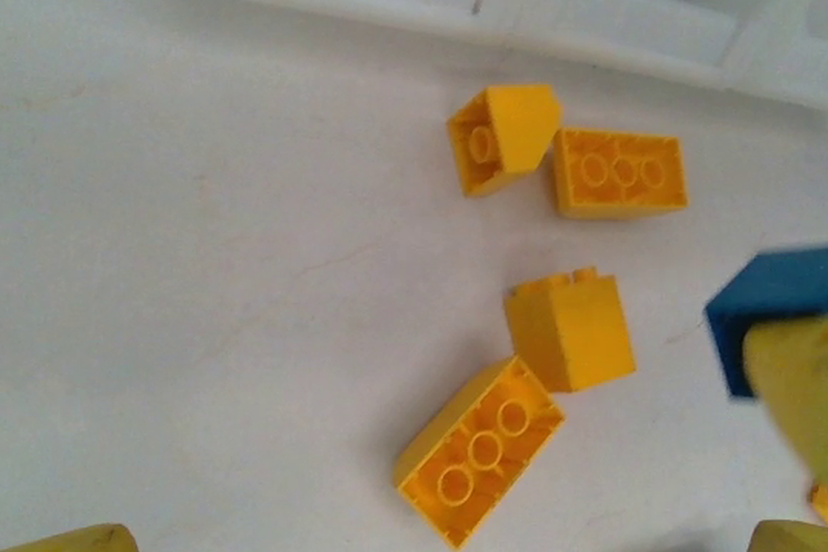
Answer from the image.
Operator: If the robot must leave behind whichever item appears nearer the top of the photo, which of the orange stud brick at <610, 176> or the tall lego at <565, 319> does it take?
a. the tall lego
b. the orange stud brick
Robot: a. the tall lego
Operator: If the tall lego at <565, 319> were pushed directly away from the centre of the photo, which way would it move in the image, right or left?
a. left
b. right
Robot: b. right
